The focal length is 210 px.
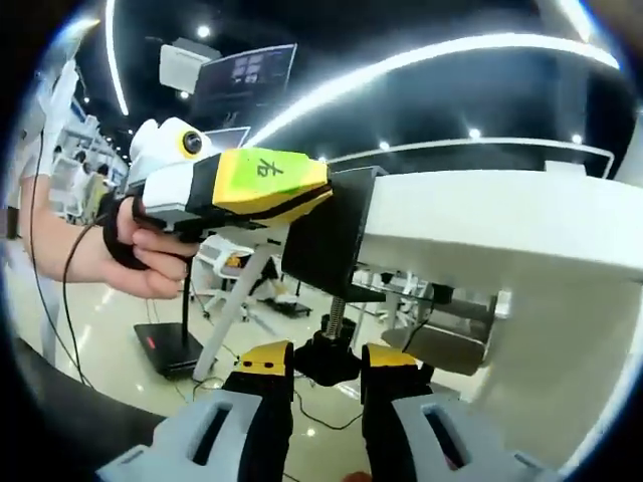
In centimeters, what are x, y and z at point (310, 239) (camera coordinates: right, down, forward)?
(-0.9, -0.1, 9.8)

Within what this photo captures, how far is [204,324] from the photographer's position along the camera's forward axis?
1.236m

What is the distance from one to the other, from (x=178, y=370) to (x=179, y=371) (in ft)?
0.048

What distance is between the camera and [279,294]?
2130 millimetres

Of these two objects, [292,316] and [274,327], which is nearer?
[274,327]

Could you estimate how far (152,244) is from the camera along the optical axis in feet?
0.383

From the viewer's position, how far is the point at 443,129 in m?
2.544

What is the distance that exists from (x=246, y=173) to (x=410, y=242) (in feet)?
0.229

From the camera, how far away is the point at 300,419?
0.654 m

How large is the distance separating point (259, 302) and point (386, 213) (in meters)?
2.350

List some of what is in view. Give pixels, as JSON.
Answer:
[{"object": "glossy floor", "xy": [121, 373]}]

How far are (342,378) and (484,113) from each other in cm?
323.2

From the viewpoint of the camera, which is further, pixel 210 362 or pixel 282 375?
pixel 210 362

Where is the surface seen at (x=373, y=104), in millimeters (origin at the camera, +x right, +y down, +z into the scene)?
(610, -2003, 2595)

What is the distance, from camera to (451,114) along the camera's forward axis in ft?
7.257

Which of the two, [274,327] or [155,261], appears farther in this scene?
[274,327]

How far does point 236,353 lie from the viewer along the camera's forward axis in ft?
3.439

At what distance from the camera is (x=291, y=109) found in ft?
8.468
